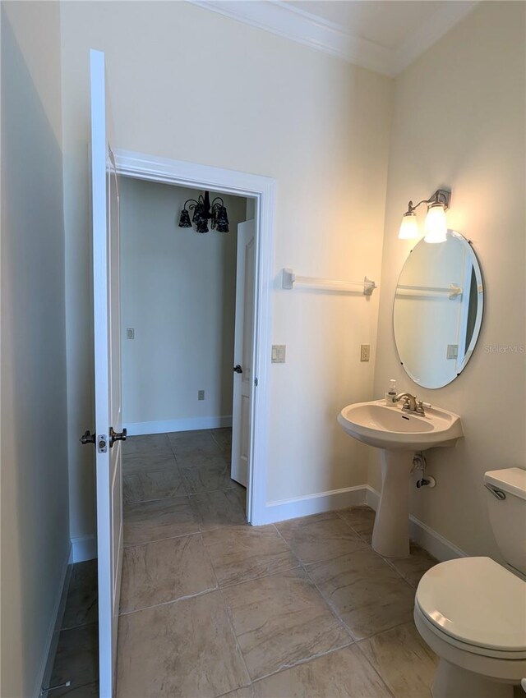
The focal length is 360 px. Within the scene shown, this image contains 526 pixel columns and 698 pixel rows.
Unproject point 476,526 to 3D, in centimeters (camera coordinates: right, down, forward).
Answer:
(106, 88, 178)

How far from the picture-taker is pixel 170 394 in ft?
12.8

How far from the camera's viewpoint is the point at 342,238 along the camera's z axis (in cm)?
231

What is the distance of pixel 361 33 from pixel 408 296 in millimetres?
1548

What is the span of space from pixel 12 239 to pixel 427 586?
5.69 feet

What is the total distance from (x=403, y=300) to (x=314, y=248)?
652 mm

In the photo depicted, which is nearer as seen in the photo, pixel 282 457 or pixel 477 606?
pixel 477 606

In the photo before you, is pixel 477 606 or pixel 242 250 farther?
pixel 242 250

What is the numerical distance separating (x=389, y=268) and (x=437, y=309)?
0.50 metres

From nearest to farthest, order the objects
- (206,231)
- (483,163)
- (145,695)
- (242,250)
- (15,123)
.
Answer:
(15,123), (145,695), (483,163), (242,250), (206,231)

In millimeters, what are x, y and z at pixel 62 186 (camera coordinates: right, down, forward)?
(-953, -773, 1706)

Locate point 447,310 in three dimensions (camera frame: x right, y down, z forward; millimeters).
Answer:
(1005, -208, 1951)

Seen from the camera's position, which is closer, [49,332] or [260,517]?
[49,332]

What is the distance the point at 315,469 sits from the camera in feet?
7.96

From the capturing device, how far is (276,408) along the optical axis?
7.38ft

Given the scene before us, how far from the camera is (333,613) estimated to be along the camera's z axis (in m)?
1.66

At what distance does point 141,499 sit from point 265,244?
77.2 inches

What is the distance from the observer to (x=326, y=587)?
181 cm

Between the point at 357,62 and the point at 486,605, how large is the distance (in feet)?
9.13

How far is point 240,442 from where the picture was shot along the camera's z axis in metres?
2.81

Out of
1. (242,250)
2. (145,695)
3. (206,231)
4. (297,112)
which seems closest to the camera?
(145,695)

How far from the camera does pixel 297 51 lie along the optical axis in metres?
2.04

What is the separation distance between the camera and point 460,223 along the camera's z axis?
1.86 metres
